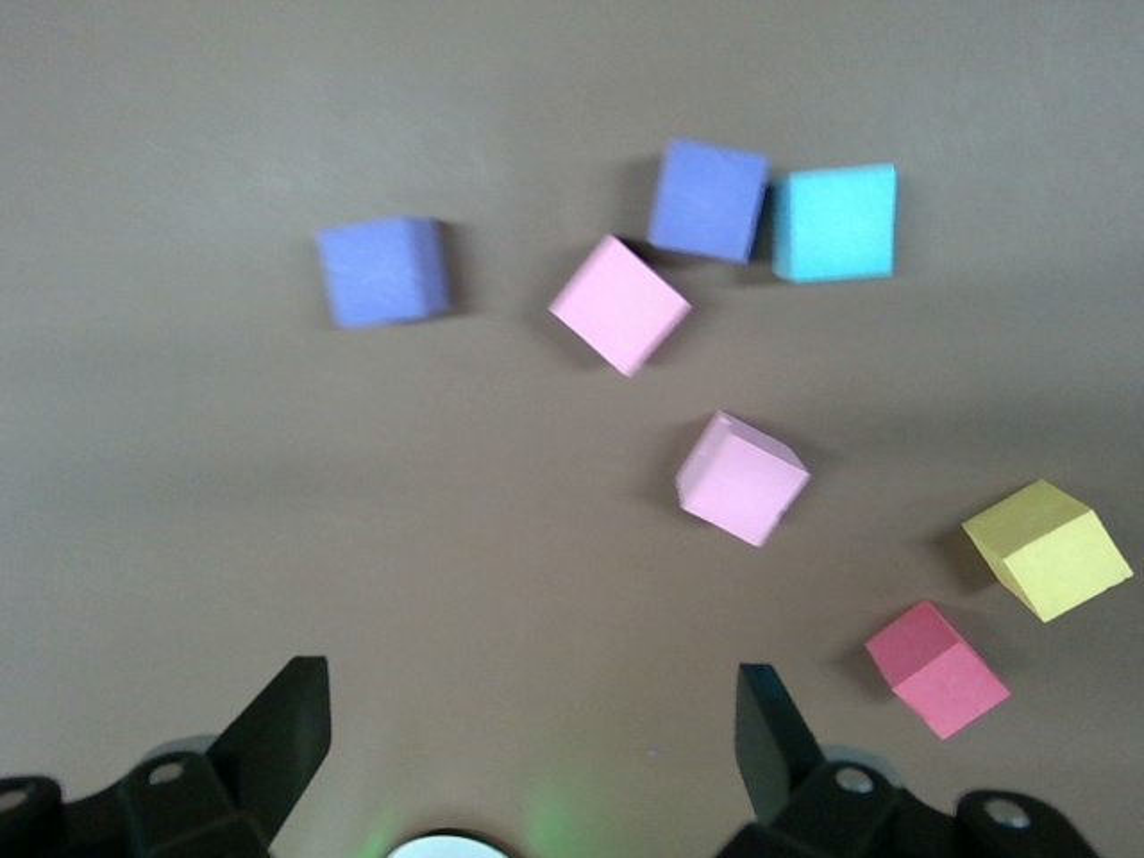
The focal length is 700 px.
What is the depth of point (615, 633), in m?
0.566
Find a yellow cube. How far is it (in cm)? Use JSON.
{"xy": [1046, 546], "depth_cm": 45.9}
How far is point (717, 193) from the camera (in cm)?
41.0
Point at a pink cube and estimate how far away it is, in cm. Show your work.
Pixel: (926, 662)
Edge pixels: (903, 697), (967, 643)
Size in pixels = √((967 - 903)² + (697 - 643)²) = 84 px
Actual size ≈ 6.0 cm
Distance = focal length · actual size / size in pixels = 700 · 6.0 / 84 = 50.0 cm
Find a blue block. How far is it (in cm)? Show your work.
Pixel: (712, 186)
Edge pixels: (698, 255), (719, 146)
Size in pixels = √((719 - 698)² + (255 - 146)²) = 111 px
Actual size ≈ 6.3 cm
Distance = focal length · actual size / size in pixels = 700 · 6.3 / 111 = 39.7 cm
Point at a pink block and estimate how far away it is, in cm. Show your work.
Pixel: (614, 302)
Edge pixels: (578, 269), (660, 342)
Size in pixels = √((660 - 578)² + (342 - 269)²) = 110 px
Actual size ≈ 6.8 cm
Distance = focal length · actual size / size in pixels = 700 · 6.8 / 110 = 43.3 cm
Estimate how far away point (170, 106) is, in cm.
47.0
